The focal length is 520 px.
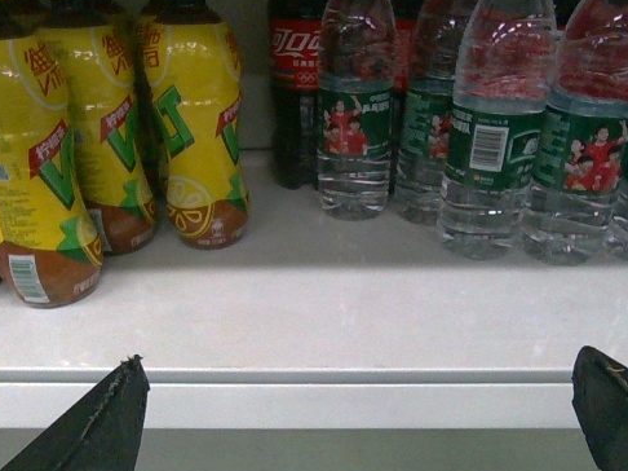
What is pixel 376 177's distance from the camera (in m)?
0.452

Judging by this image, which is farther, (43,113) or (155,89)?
(155,89)

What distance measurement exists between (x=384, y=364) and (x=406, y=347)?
2.2 cm

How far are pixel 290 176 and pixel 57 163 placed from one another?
0.245m

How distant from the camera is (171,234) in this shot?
1.448ft

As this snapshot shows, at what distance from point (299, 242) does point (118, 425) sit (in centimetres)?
35.1

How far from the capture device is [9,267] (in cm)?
32.5

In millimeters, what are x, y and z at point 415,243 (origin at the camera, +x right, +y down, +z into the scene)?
(84, 7, 431)

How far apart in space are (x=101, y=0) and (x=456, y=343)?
37.3 centimetres

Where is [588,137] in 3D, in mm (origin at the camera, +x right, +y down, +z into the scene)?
(182, -65, 348)

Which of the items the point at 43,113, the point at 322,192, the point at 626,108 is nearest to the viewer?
the point at 43,113

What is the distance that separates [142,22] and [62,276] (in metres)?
0.184

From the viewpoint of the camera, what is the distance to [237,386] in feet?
0.956

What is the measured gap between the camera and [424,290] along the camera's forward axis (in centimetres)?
37.0

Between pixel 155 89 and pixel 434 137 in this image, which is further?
pixel 434 137

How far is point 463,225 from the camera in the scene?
0.396 metres

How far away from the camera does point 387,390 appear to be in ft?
0.959

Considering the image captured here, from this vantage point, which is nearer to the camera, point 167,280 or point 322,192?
point 167,280

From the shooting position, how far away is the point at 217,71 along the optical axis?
1.164 ft

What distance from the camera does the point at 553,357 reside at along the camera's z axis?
308 mm

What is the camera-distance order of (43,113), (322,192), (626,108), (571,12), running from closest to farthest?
(43,113) → (626,108) → (571,12) → (322,192)

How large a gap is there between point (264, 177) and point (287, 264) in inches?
6.88

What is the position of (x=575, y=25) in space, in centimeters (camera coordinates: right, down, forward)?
(16.7, -13.4, 33.8)
